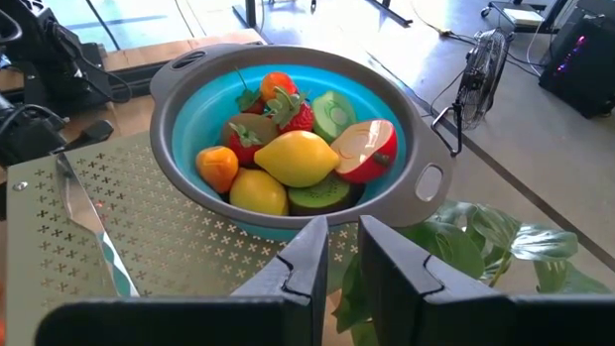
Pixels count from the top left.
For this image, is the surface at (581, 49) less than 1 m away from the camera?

No.

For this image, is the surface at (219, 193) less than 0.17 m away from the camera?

No.

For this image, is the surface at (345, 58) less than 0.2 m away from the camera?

No.

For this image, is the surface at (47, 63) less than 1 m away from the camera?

Yes.

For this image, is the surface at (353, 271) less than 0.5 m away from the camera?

Yes.

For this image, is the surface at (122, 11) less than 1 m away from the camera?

No.

